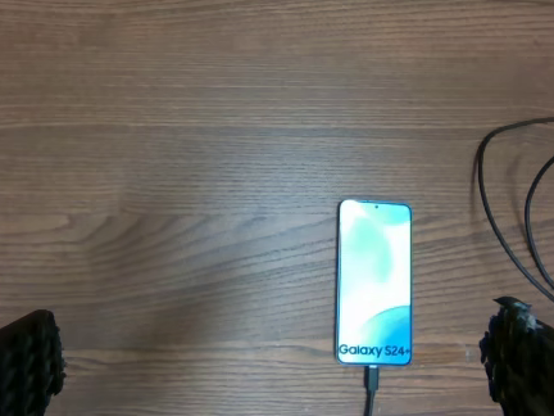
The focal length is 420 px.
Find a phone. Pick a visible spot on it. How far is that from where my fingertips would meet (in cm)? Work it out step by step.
Where the fingertips would meet: at (257, 333), depth ≈ 9.5 cm
Phone: at (372, 340), depth ≈ 40.1 cm
Forward = object depth − fingertip depth = 40.1 − 9.5 = 30.6 cm
Right of the fingertips ≈ 10.8 cm
Down from the fingertips ≈ 11.6 cm
Total distance = √(forward² + right² + down²) = √(30.6² + 10.8² + 11.6²) = 34.5 cm
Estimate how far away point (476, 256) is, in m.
0.436
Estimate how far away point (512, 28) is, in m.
0.486
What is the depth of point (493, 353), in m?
0.091
